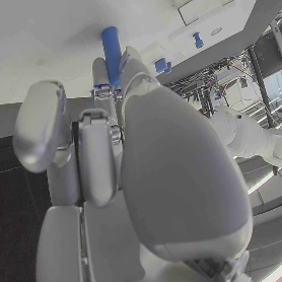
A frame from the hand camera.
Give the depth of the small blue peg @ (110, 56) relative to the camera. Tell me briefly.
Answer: Estimated at 123 mm.
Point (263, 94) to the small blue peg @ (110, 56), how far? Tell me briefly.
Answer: I get 703 mm.
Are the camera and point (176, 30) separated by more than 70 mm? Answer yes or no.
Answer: yes
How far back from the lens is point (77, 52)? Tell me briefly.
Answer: Maybe 142 mm.
